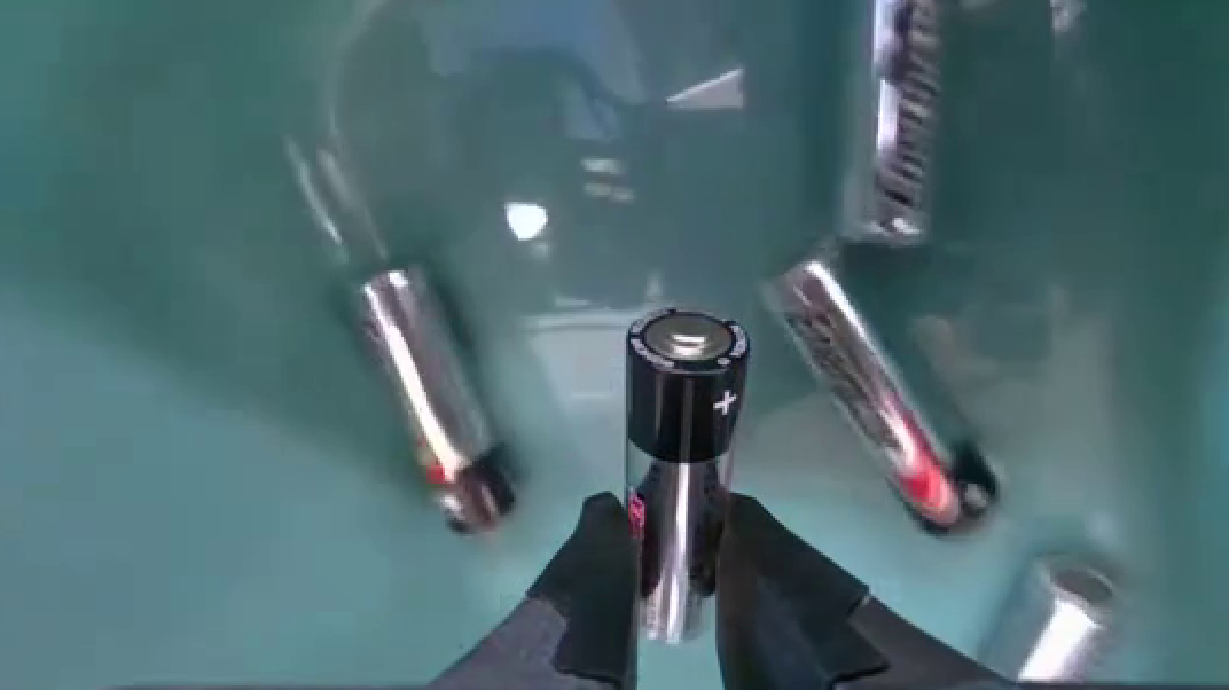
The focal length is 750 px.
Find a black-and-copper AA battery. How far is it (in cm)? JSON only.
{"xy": [684, 345], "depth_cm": 8.6}
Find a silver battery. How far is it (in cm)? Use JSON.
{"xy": [1051, 640], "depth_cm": 13.3}
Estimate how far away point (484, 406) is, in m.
0.14
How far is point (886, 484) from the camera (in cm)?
12.7
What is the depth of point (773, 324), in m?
0.12
